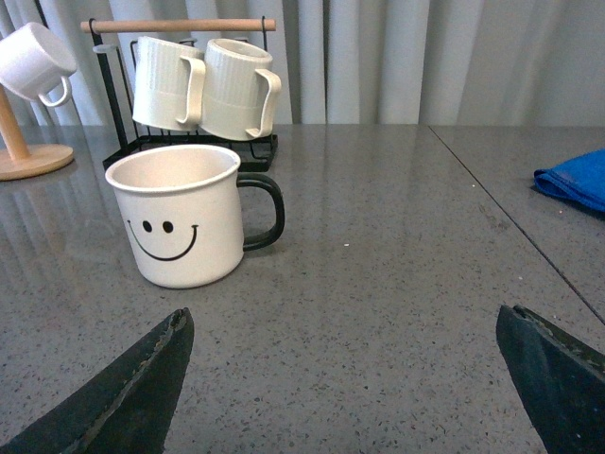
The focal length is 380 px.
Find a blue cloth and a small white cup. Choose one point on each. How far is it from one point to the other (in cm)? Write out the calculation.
Blue cloth: pixel (577, 180), depth ≈ 39.7 cm
Small white cup: pixel (171, 68), depth ≈ 42.9 cm
Offset in the image plane ≈ 46.2 cm
Depth offset = 42.9 − 39.7 = 3.2 cm
Straight-line distance = √(offset in the image plane² + depth offset²) = √(46.2² + 3.2²) = 46.3 cm
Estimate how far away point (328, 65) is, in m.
0.682
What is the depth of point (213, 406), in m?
0.201
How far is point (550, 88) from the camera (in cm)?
68.4
